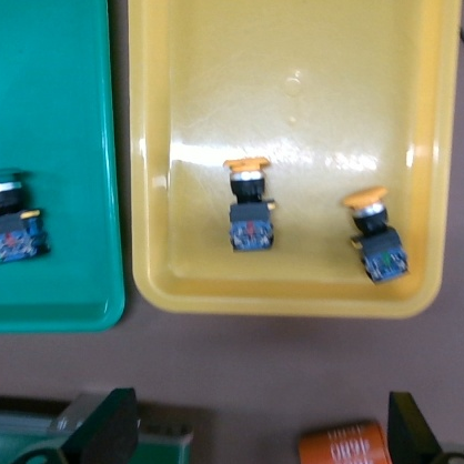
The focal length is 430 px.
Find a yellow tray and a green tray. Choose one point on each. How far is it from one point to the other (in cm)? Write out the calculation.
Yellow tray: pixel (322, 77), depth ≈ 37.3 cm
Green tray: pixel (23, 89), depth ≈ 37.3 cm
Difference in the image plane ≈ 26.2 cm
Depth difference = 37.3 - 37.3 = 0.0 cm
Total distance = sqrt(difference in the image plane^2 + depth difference^2) = sqrt(26.2^2 + 0.0^2) = 26.2 cm
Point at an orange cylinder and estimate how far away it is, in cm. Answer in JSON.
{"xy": [344, 455], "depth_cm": 38.2}
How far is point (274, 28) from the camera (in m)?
0.37
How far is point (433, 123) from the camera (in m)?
0.36
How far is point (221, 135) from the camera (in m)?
0.38
